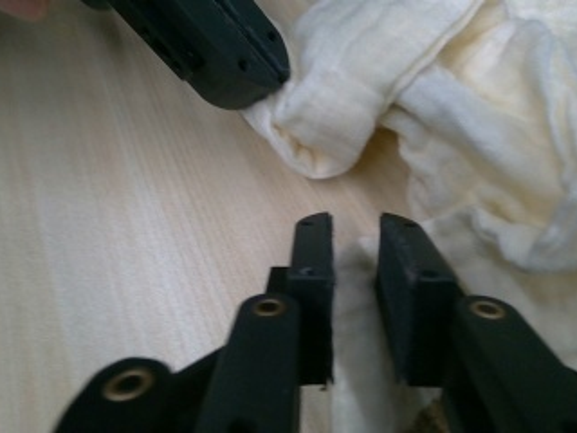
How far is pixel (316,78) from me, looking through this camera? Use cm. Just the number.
9.6
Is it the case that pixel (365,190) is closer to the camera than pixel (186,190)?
yes
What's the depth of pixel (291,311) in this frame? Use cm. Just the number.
6.5
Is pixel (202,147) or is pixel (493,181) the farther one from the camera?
pixel (202,147)
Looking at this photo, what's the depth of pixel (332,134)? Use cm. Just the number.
9.8
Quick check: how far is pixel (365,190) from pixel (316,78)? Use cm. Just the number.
3.2
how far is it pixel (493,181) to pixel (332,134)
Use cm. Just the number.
4.0
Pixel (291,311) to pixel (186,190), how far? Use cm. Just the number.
8.2
